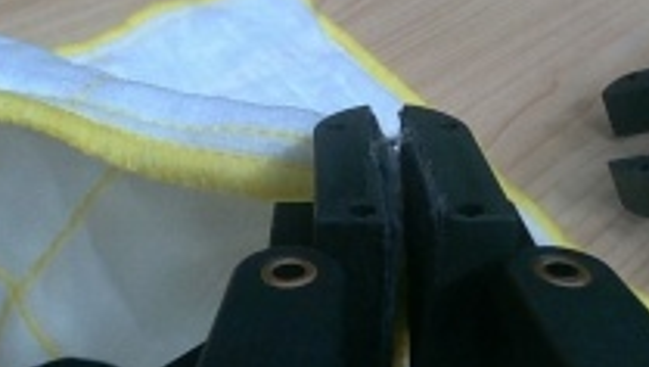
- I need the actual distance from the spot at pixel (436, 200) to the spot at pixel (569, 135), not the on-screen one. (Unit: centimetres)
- Approx. 19.6 centimeters.
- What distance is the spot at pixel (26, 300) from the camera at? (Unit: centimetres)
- Approx. 16.1 centimeters.
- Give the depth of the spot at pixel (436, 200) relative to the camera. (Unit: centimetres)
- Approx. 8.2 centimeters.
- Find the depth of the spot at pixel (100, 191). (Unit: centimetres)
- Approx. 15.1 centimeters.
